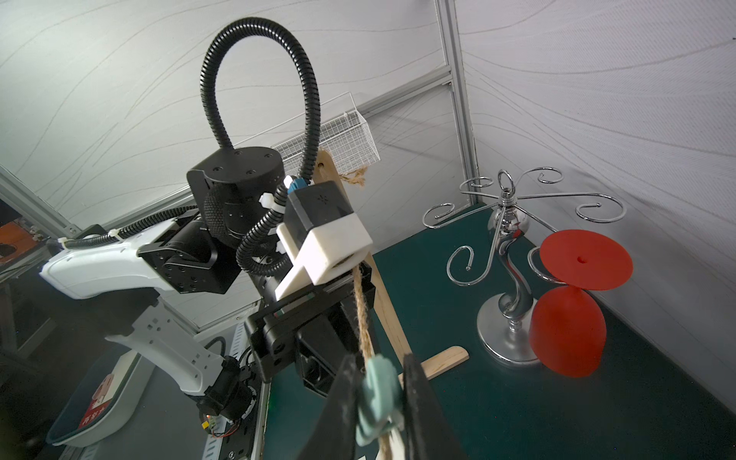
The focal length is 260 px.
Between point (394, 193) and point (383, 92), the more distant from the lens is point (394, 193).
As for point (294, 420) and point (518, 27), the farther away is point (294, 420).
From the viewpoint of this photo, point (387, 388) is 83 millimetres away.
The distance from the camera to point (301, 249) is 149 millimetres.
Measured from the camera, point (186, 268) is 234 millimetres away.
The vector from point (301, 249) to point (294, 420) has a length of 556 millimetres.
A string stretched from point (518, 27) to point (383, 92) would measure 305 millimetres.
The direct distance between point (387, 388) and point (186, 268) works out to 232 millimetres.
